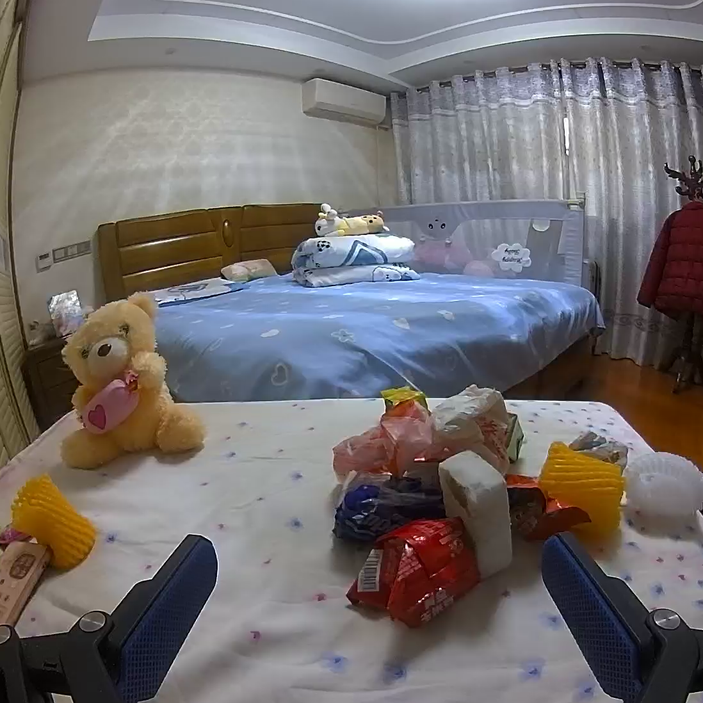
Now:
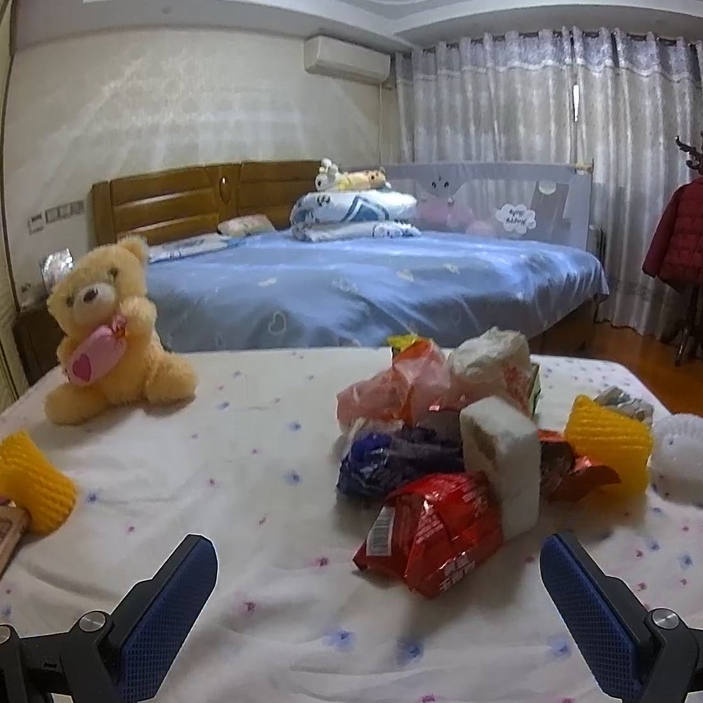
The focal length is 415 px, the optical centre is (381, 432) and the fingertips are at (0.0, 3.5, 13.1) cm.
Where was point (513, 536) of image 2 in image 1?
[489, 574]
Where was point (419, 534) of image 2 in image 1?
[400, 573]
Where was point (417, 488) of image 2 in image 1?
[401, 533]
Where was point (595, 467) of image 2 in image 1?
[566, 508]
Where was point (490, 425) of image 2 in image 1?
[463, 477]
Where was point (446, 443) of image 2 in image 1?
[430, 491]
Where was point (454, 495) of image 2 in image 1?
[432, 539]
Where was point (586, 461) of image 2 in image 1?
[558, 504]
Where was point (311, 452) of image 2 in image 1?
[311, 500]
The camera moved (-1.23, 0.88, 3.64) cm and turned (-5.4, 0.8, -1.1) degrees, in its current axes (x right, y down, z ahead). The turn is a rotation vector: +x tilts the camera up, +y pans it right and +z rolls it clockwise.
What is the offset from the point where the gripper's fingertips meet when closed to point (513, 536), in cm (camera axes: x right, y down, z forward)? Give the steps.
Same point in image 1: (489, 574)
Lens distortion: small
Corrected for the turn = (489, 574) rotated by (5.4, -0.8, 1.1) degrees = (478, 533)
Parallax in x = 478 - 513 = -35 px
Pixels from centre = 478 - 381 = 97 px
Depth = (focal length × move right - pixels from centre × move ahead) / parallax = (415 × (-1.23) - 97 × 3.64) / (-35) = (-510.45 - 353.08) / (-35) = -863.53 / (-35) = 24.7 cm
Right of the camera ≈ 8.4 cm
Down from the camera ≈ 6.5 cm
Offset = (right, down, depth) - fingertips = (8.4, 6.5, 24.7) - (0.0, 3.5, 13.1) = (8.4, 3.0, 11.6) cm
If I closed now, would that point be between the fingertips? no
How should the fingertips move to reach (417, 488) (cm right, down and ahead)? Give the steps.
Same point in image 1: (401, 533)
Lens distortion: small
Corrected for the turn = (401, 533) rotated by (5.4, -0.8, 1.1) degrees = (393, 493)
Parallax in x = 393 - 417 = -24 px
Pixels from centre = 393 - 381 = 12 px
Depth = (focal length × move right - pixels from centre × move ahead) / parallax = (415 × (-1.23) - 12 × 3.64) / (-24) = (-510.45 - 43.68) / (-24) = -554.13 / (-24) = 23.1 cm
Right of the camera = (x - centre x) × depth / focal length = (417 - 381) × 23.1 / 415 = 2.0 cm
Down from the camera = (y - centre y) × depth / focal length = (488 - 432) × 23.1 / 415 = 3.1 cm
Offset = (right, down, depth) - fingertips = (2.0, 3.1, 23.1) - (0.0, 3.5, 13.1) = (2.0, -0.4, 10.0) cm
If I closed now, would that point be between the fingertips? no
